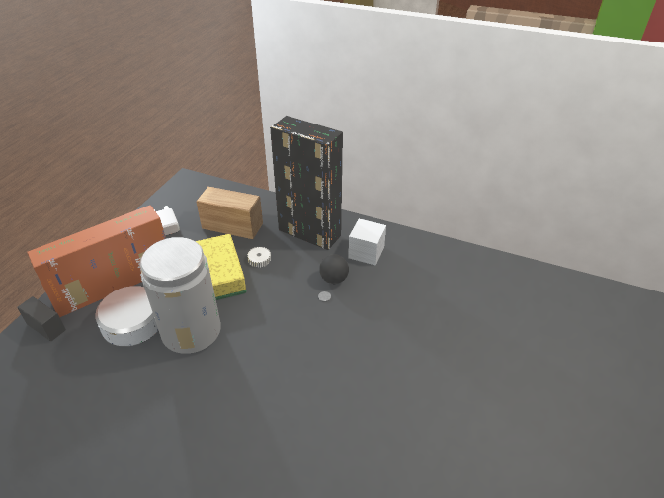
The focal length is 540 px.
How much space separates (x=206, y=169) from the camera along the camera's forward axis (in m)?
2.32

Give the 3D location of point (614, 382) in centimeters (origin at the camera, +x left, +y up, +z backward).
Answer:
(-34.2, -16.3, -68.0)

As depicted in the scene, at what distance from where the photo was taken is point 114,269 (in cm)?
75.8

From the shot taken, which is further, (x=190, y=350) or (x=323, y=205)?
(x=323, y=205)

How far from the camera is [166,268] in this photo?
624 mm

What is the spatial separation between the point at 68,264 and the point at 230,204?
0.25 m

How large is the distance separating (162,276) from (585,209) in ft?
2.87

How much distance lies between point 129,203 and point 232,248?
1503 millimetres

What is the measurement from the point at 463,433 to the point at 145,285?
1.328 feet

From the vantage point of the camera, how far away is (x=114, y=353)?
70.5 cm

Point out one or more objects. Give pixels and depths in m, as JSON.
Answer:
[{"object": "cube", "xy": [367, 241], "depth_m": 0.804}, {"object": "jar", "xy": [181, 294], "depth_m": 0.627}, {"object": "ball", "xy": [334, 269], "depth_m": 0.771}, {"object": "gear", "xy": [259, 257], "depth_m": 0.827}]

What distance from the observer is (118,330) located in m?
0.69

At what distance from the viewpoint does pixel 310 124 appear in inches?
30.09

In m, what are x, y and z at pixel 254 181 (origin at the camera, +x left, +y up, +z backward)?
(0.324, 0.282, -2.254)

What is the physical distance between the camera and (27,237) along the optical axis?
1988 millimetres

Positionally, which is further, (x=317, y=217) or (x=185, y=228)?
(x=185, y=228)

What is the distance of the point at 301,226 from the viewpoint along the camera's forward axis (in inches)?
33.55

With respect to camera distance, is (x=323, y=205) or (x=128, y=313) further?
(x=323, y=205)
